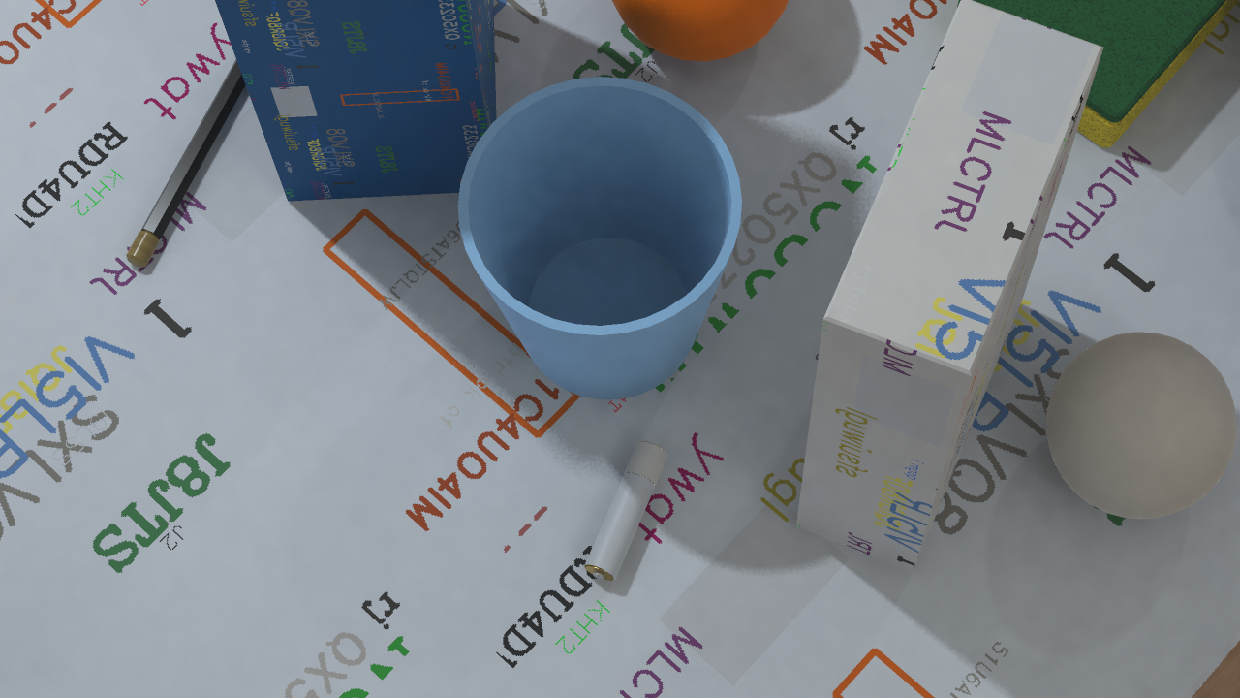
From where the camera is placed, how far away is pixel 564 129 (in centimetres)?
74.6

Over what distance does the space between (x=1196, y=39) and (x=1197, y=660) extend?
0.679ft

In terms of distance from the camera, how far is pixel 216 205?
0.81m

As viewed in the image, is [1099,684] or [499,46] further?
[499,46]

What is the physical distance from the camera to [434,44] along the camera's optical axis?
2.357ft

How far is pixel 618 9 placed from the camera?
807 millimetres

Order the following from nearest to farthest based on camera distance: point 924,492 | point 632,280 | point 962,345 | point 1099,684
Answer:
point 962,345 → point 924,492 → point 1099,684 → point 632,280

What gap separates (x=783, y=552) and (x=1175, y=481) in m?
0.12

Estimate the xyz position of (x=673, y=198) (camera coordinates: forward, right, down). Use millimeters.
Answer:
(767, 17, -47)

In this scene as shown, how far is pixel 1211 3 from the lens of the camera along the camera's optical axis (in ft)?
2.64

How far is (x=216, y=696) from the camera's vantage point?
75.4cm

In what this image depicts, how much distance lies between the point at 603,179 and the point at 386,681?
0.17 m

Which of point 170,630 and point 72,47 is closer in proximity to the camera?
point 170,630

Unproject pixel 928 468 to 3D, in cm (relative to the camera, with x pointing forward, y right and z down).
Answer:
(67.3, 8.4, 3.3)

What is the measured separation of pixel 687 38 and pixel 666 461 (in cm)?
13.7

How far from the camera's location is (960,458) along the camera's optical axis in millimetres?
776

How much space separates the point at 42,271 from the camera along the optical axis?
2.651 feet
